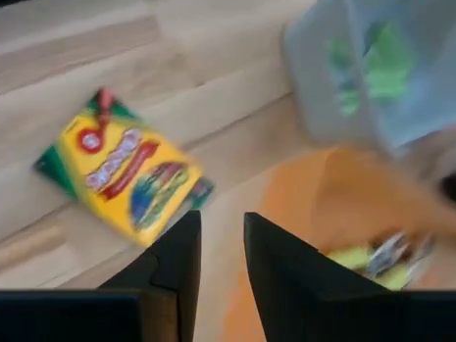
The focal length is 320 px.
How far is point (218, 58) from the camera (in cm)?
26.2
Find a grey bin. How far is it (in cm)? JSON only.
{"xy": [453, 95], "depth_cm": 32.1}
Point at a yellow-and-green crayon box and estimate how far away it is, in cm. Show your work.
Location: (120, 170)
Opposite edges: (95, 212), (159, 134)
Span in pixels = √((159 - 95)² + (212 - 134)²) = 101 px
Actual span ≈ 7.1 cm
Depth = focal length × actual span / span in pixels = 320 × 7.1 / 101 = 22.5 cm
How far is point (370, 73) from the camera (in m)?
0.310
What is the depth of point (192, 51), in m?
0.254
